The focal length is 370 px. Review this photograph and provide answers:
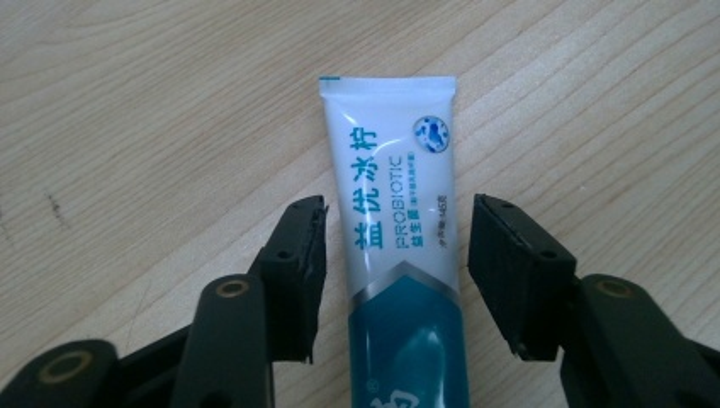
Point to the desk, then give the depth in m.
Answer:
[128, 128], 0.141 m

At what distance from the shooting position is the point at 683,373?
4.9 centimetres

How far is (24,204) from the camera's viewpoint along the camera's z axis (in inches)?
5.53

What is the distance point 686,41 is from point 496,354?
0.12 metres

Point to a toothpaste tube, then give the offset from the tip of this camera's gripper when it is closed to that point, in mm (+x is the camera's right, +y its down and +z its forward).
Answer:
(399, 255), offset (2, 7, -8)

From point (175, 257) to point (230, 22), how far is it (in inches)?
3.62

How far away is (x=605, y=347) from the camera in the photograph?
0.06 m

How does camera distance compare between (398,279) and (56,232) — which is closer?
(398,279)

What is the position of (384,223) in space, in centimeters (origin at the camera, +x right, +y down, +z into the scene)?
(0.7, 0.6, 10.8)

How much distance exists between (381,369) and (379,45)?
11.0 centimetres

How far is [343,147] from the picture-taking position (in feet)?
0.38

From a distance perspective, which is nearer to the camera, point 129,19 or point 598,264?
point 598,264

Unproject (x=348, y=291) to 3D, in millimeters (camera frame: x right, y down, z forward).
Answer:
(-3, 26, 109)

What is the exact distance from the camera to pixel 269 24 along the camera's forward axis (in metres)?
0.14

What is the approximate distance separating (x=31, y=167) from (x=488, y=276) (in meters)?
0.17

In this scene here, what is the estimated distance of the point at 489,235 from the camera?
0.09 metres

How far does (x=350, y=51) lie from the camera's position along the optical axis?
0.14 m

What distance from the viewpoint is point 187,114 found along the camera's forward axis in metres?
0.14

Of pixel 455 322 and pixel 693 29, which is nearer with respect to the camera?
pixel 455 322
